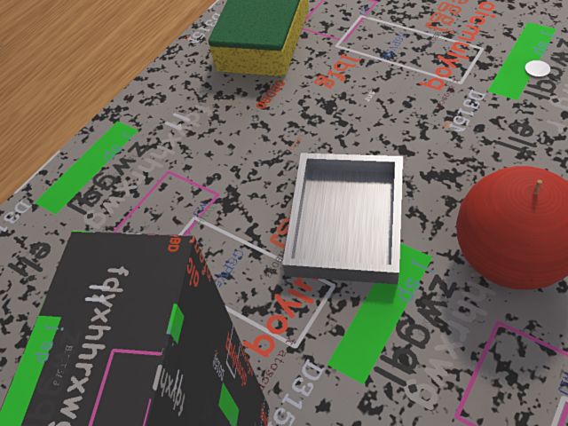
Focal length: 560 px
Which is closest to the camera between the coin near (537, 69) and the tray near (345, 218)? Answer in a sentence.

The nearer one is the tray.

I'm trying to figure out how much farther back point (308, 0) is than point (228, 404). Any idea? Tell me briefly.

Just about 0.334 m.

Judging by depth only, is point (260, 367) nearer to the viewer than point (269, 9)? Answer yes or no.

Yes.

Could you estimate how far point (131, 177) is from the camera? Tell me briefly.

Roughly 0.456 m.

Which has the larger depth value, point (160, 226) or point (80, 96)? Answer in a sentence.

My answer is point (80, 96).

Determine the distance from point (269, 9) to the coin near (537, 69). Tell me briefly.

Best guess: 0.238 m.

